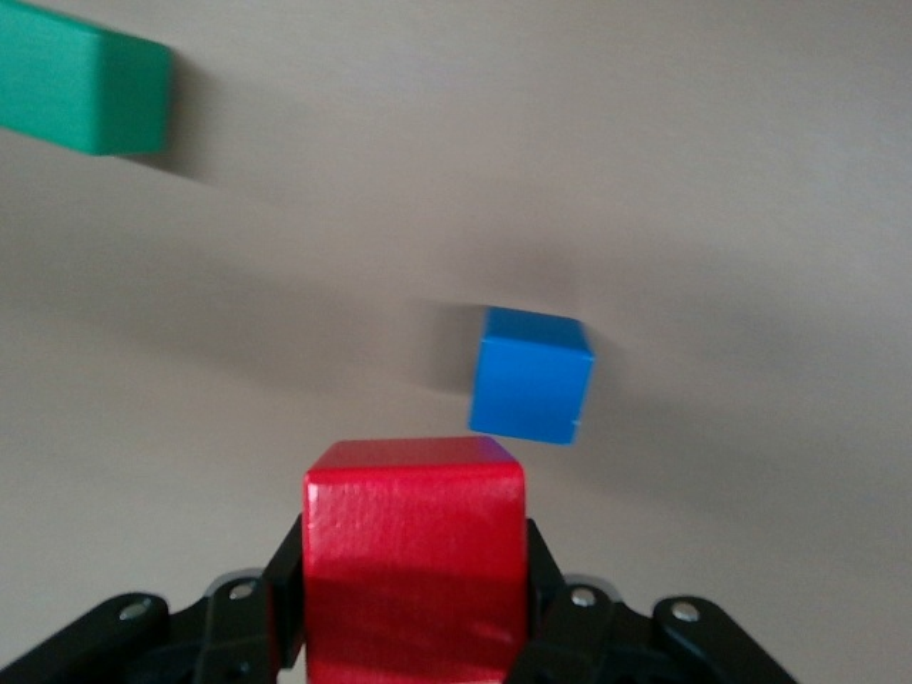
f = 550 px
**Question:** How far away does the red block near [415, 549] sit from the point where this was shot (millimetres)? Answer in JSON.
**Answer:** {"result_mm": 125}

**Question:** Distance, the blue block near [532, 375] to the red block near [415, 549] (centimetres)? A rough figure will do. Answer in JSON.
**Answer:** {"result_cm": 13}

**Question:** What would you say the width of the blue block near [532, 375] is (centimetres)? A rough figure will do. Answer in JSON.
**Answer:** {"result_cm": 5}

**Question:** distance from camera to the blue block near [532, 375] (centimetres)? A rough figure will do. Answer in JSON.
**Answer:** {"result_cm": 25}

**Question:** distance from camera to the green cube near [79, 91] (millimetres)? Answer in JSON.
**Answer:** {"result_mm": 211}

